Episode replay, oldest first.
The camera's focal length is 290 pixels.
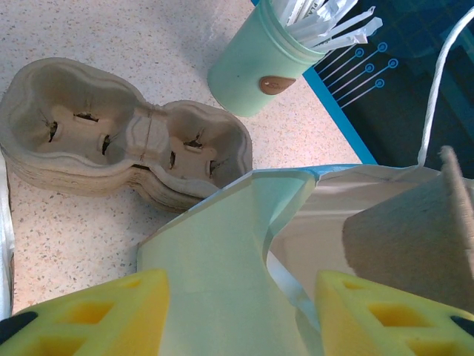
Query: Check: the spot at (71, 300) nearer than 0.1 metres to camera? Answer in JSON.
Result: {"estimate": true}
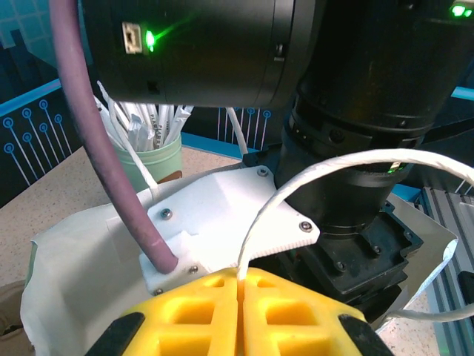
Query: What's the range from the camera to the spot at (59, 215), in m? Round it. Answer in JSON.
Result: {"estimate_m": 0.49}
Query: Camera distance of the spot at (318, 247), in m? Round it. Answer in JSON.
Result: {"estimate_m": 0.13}
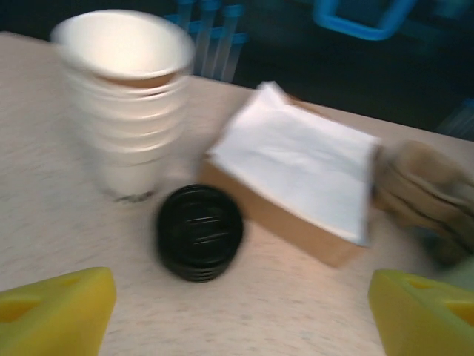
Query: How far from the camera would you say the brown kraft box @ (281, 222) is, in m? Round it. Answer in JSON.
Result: {"estimate_m": 0.33}
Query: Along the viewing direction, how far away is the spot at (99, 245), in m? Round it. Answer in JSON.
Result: {"estimate_m": 0.29}
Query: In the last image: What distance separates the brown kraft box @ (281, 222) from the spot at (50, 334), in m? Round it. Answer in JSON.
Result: {"estimate_m": 0.28}
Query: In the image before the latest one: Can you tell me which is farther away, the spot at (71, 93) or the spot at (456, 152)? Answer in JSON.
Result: {"estimate": "spot at (456, 152)"}
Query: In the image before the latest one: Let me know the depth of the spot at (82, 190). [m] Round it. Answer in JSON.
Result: {"estimate_m": 0.54}
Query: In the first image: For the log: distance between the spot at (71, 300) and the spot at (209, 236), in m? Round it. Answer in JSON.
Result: {"estimate_m": 0.10}
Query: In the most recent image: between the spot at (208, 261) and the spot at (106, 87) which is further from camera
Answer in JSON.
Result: {"estimate": "spot at (208, 261)"}
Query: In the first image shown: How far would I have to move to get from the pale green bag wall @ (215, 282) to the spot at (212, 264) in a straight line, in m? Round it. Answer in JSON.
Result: {"estimate_m": 0.01}
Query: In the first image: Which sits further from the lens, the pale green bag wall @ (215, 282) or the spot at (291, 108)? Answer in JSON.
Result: {"estimate": "spot at (291, 108)"}
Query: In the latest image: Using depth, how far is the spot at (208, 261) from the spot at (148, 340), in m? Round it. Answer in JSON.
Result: {"estimate_m": 0.09}
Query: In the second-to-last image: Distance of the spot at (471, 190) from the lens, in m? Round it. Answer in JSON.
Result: {"estimate_m": 0.59}
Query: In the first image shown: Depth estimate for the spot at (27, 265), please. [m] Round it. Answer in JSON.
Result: {"estimate_m": 0.26}
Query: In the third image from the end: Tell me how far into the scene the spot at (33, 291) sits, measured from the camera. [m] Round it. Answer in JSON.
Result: {"estimate_m": 0.25}
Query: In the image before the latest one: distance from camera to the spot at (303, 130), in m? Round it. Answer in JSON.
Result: {"estimate_m": 0.12}
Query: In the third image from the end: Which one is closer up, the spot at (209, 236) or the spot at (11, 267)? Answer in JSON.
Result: {"estimate": "spot at (209, 236)"}
